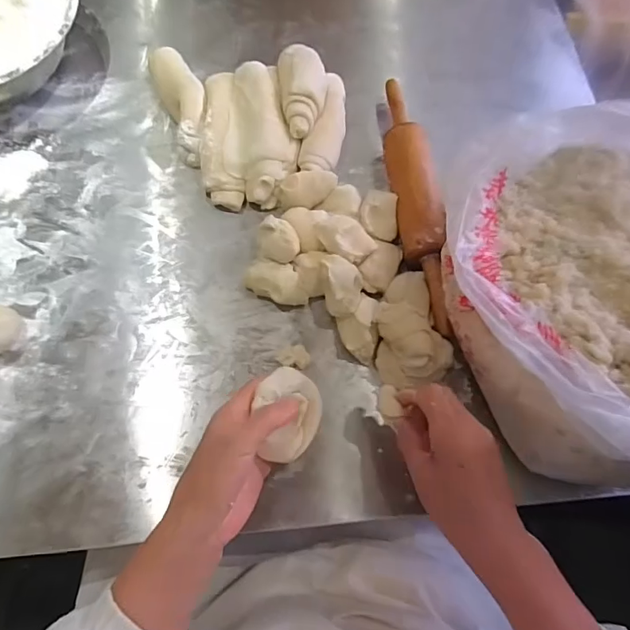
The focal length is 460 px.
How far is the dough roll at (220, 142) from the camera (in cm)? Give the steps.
Opposite edges: (215, 73), (226, 211)
Actual size ≈ 16.4 cm
Size in the image = √((226 - 215)² + (211 - 73)²) = 138 px
Distance = focal length × actual size / size in the image = 460 × 16.4 / 138 = 54.7 cm
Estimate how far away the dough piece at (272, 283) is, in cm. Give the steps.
Opposite edges: (243, 281), (306, 291)
Actual size ≈ 6.8 cm
Size in the image = √((306 - 243)² + (291 - 281)²) = 64 px
Distance = focal length × actual size / size in the image = 460 × 6.8 / 64 = 48.9 cm
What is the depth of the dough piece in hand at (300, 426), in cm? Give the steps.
Opposite edges: (286, 366), (286, 464)
Actual size ≈ 8.3 cm
Size in the image = 464 - 366 = 98 px
Distance = focal length × actual size / size in the image = 460 × 8.3 / 98 = 39.0 cm
